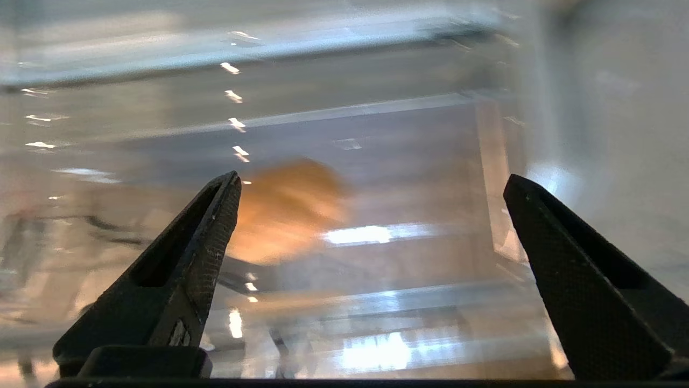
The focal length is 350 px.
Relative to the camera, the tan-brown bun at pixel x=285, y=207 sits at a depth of 22.0 cm.
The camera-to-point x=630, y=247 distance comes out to 23.5 cm.
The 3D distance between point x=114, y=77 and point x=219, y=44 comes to 9.7 cm.
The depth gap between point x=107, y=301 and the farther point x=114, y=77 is 23.6 cm.
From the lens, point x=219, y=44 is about 30.3 cm away.
